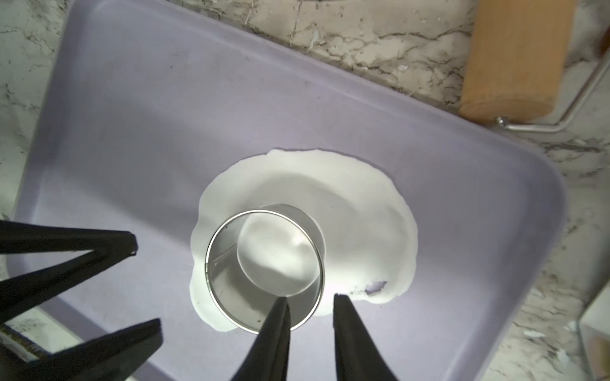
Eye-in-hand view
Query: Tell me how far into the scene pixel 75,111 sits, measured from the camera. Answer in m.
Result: 0.188 m
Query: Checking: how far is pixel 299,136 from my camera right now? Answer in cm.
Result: 15.5 cm
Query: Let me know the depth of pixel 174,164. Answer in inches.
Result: 6.8 in
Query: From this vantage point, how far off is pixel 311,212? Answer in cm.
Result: 15.5 cm
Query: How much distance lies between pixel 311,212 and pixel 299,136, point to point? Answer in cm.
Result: 5.3 cm
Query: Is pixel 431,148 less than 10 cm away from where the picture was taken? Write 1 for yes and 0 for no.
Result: 0
